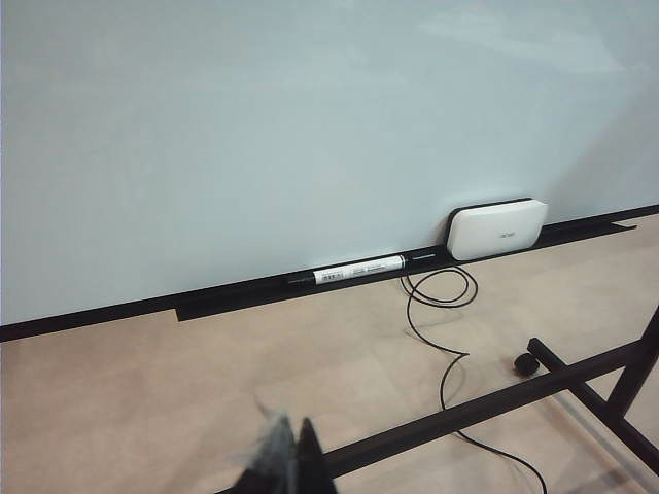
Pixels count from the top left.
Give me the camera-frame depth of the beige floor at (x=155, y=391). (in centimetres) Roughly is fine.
The camera is 117 centimetres from the beige floor at (x=155, y=391).
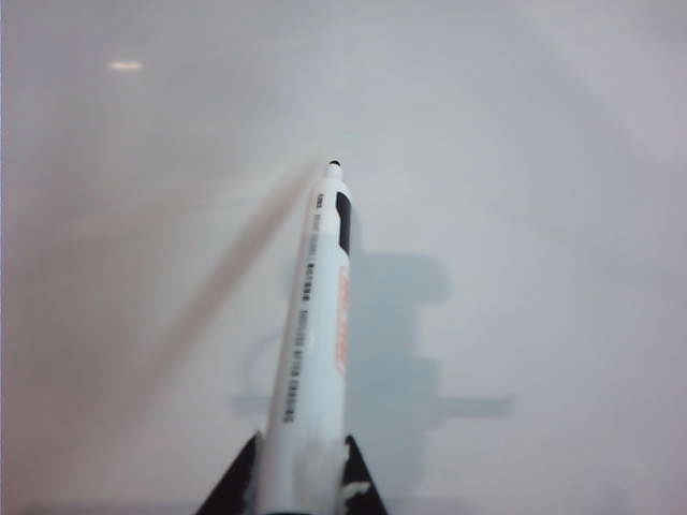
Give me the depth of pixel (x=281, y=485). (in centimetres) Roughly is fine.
The camera is 8 centimetres from pixel (x=281, y=485).
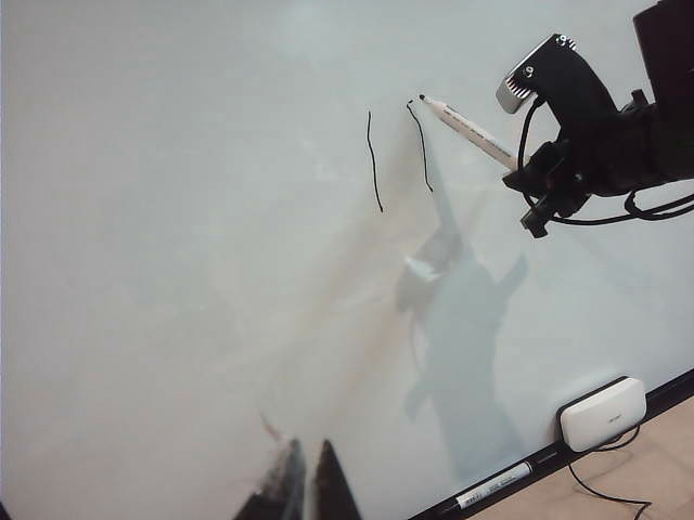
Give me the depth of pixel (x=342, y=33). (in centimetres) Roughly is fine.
The camera is 48 centimetres from pixel (x=342, y=33).
